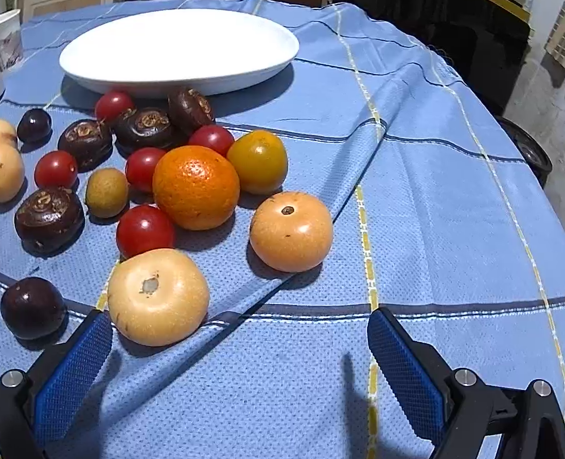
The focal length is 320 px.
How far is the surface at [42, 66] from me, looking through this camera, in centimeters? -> 28.0 cm, roughly.
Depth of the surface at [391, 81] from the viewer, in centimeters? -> Somewhere near 29.8 cm.
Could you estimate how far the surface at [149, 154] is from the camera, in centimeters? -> About 16.9 cm.
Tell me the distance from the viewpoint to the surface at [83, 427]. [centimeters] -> Estimated at 9.5 cm.
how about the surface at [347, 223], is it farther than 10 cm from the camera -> yes
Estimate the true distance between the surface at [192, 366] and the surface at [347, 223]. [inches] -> They're about 4.8 in apart.
